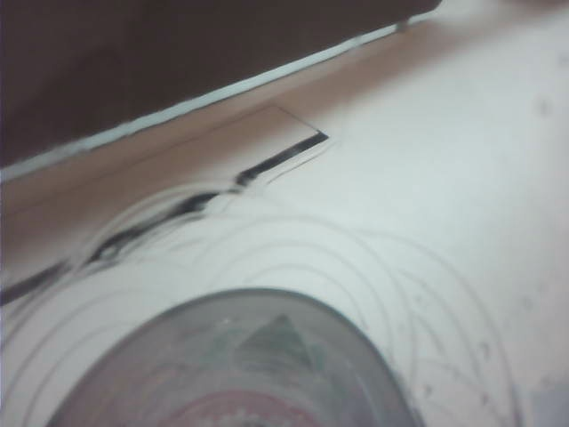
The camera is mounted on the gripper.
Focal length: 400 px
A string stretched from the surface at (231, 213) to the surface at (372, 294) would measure 137 millimetres.
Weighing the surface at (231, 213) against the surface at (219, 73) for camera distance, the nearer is the surface at (231, 213).
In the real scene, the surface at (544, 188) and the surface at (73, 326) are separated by 405 millimetres, point to point.
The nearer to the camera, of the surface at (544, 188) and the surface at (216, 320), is the surface at (216, 320).
